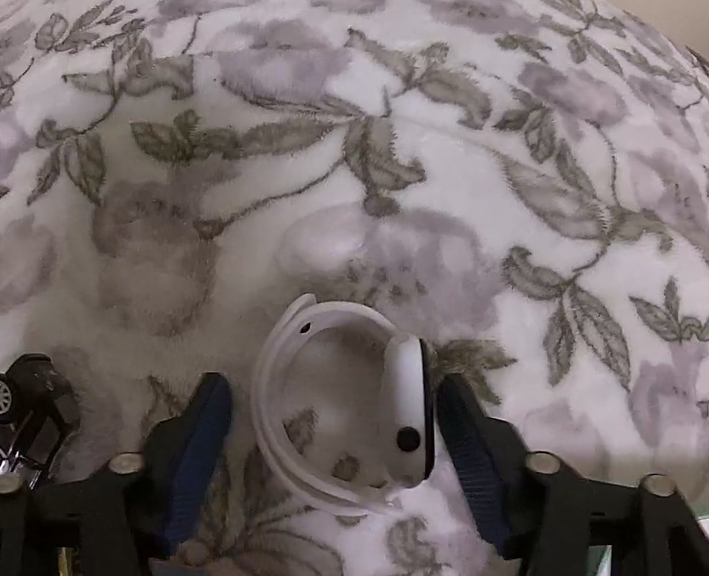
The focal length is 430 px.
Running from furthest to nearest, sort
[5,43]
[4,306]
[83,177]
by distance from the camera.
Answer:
[5,43]
[83,177]
[4,306]

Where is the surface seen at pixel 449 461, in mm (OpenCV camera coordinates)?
(29, 53, 119)

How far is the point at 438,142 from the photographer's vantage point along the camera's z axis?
0.16 m

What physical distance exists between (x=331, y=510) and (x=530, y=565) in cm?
7.1

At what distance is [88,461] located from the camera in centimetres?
10.7

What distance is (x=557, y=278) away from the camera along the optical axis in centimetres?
14.3

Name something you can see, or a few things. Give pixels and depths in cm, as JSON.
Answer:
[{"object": "toy car", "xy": [8, 441], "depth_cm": 8.1}, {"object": "white watch", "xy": [353, 406], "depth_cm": 12.2}]

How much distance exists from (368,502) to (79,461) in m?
0.09

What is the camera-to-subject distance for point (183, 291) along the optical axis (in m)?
0.13

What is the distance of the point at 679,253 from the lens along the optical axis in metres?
0.15

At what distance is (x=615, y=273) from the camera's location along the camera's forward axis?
146 mm

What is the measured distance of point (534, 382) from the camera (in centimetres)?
13.0

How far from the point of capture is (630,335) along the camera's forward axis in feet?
0.45

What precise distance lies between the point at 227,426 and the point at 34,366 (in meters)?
0.06

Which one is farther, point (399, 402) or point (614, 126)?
point (614, 126)

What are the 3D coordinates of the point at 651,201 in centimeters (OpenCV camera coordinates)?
(14.2, -3.9, 16.3)

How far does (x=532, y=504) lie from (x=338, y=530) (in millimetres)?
62

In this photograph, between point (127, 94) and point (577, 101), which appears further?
point (577, 101)
